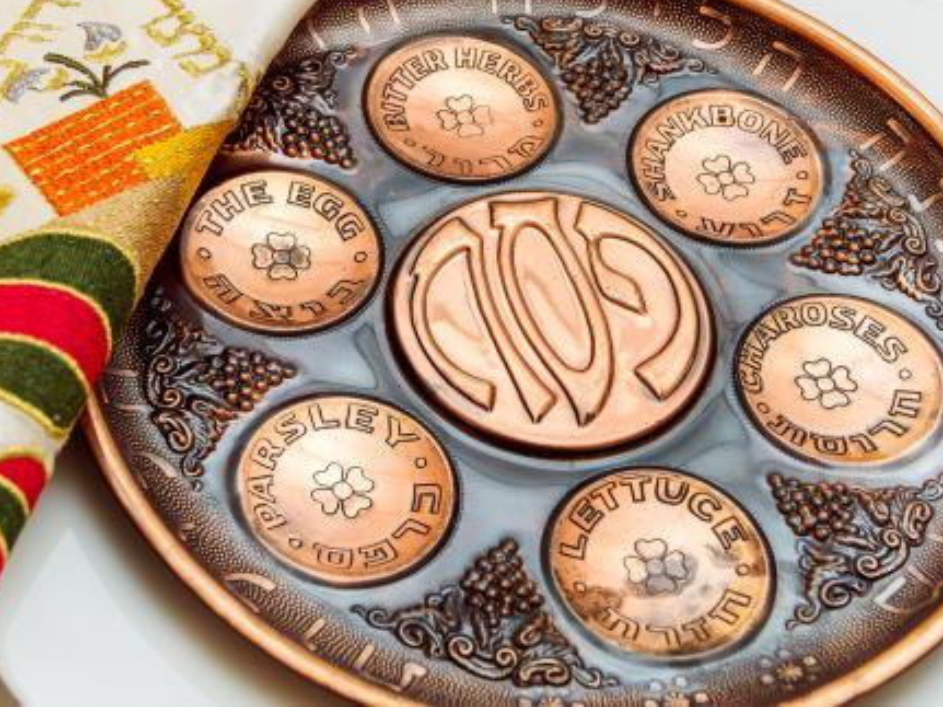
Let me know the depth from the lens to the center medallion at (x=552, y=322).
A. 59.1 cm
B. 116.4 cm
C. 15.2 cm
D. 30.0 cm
A
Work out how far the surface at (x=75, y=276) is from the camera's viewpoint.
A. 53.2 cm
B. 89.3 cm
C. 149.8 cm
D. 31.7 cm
A
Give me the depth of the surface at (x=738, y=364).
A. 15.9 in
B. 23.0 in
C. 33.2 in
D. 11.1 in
B
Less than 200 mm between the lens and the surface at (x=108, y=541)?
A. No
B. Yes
A
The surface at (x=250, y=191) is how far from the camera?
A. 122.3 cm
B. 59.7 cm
B
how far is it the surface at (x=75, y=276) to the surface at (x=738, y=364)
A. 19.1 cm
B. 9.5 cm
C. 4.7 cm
A
